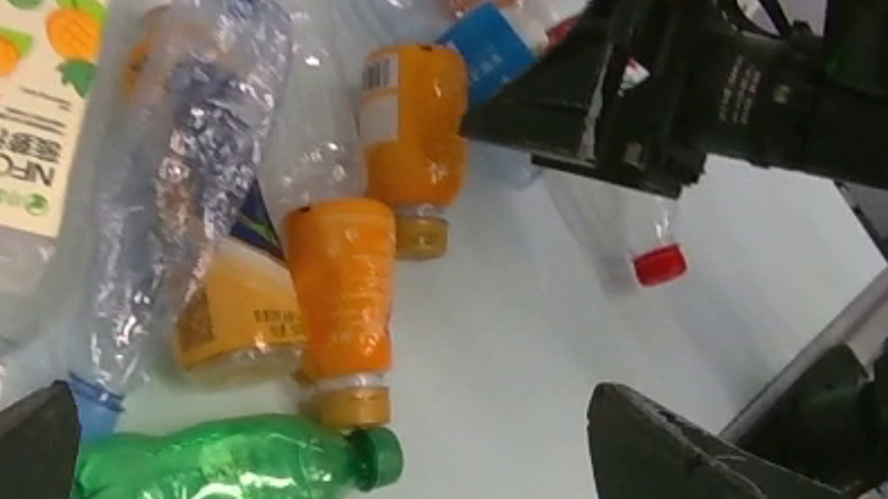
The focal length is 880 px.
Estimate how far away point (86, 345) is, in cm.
38.9
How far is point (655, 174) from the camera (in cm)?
43.0
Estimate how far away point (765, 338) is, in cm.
65.0
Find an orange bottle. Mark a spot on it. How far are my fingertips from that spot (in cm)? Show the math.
Where the fingertips would meet: at (329, 408), depth ≈ 14.9 cm
Orange bottle: at (414, 84), depth ≈ 49.3 cm
Ahead = object depth - fingertip depth = 49.3 - 14.9 = 34.4 cm
Right of the fingertips ≈ 4.4 cm
Down from the fingertips ≈ -14.1 cm
Total distance = √(ahead² + right² + down²) = √(34.4² + 4.4² + (-14.1)²) = 37.4 cm
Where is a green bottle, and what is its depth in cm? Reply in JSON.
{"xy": [225, 486], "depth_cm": 38.8}
